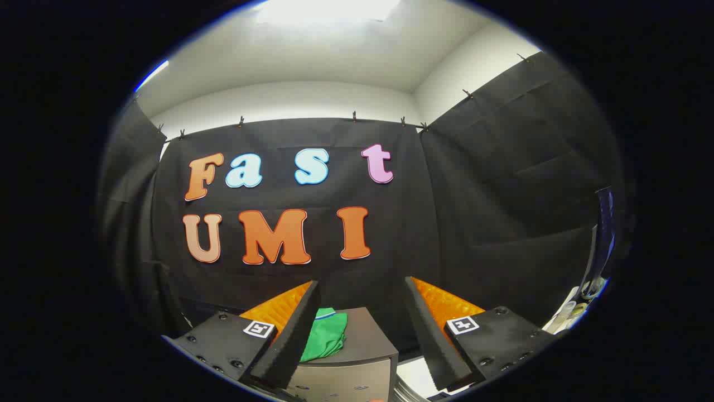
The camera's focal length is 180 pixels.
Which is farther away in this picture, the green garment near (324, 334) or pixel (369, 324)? That would be pixel (369, 324).
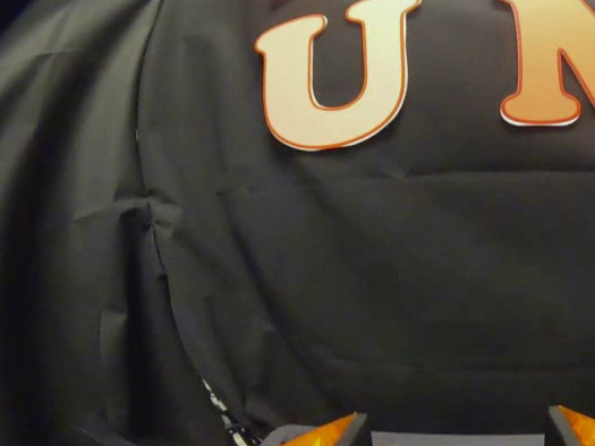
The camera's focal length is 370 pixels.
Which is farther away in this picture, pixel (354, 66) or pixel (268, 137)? That would be pixel (268, 137).
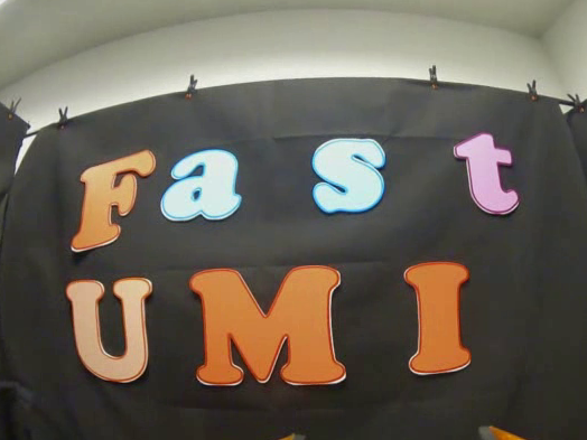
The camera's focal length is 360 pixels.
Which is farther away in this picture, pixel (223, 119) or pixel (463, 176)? That would be pixel (223, 119).
